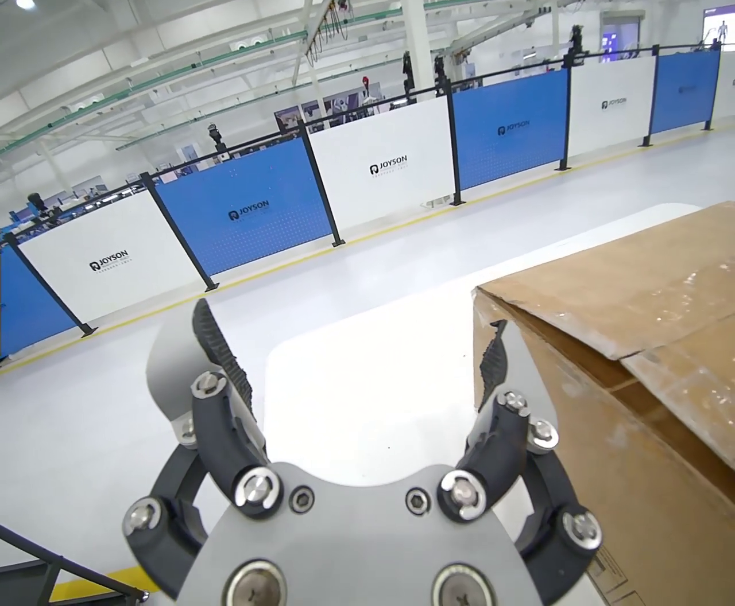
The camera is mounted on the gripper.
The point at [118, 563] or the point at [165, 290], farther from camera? the point at [165, 290]
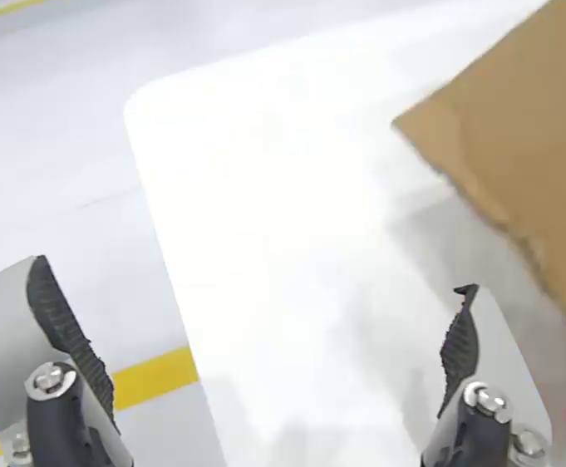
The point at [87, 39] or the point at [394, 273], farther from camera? the point at [87, 39]
